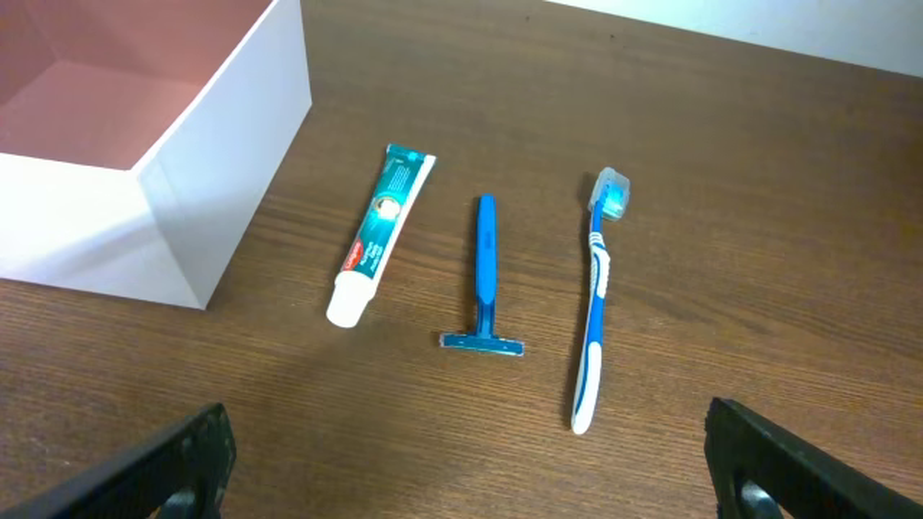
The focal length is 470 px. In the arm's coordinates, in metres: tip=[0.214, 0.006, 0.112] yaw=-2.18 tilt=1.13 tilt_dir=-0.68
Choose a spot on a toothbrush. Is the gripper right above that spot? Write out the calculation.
Toothbrush: pixel (610, 189)
Spot straight below the gripper: below the image
Offset right in the image: about 0.120 m
Offset up in the image: about 0.208 m
Image right, in the arm's axes = (cos(yaw), sin(yaw)) = (cos(-2.18), sin(-2.18)) = (-0.572, -0.820)
Image up, in the arm's axes = (-sin(yaw), cos(yaw)) = (0.820, -0.572)
Move = offset right * image right + offset up * image up = 0.120 * (-0.572, -0.820) + 0.208 * (0.820, -0.572) = (0.102, -0.217) m
Target = tip + move = (0.214, 0.006) + (0.102, -0.217) = (0.316, -0.211) m
Distance to move = sqrt(0.102^2 + (-0.217)^2) = 0.240 m
Lined up (within 0.02 m)? 0.240 >= 0.02, so no
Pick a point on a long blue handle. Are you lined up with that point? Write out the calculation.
Long blue handle: pixel (485, 253)
Spot straight below the gripper: below the image
Offset right in the image: about 0.030 m
Offset up in the image: about 0.140 m
Image right, in the arm's axes = (cos(yaw), sin(yaw)) = (cos(-2.18), sin(-2.18)) = (-0.572, -0.820)
Image up, in the arm's axes = (-sin(yaw), cos(yaw)) = (0.820, -0.572)
Move = offset right * image right + offset up * image up = 0.030 * (-0.572, -0.820) + 0.140 * (0.820, -0.572) = (0.098, -0.105) m
Target = tip + move = (0.214, 0.006) + (0.098, -0.105) = (0.312, -0.099) m
Distance to move = sqrt(0.098^2 + (-0.105)^2) = 0.144 m
Lined up (within 0.02 m)? 0.144 >= 0.02, so no
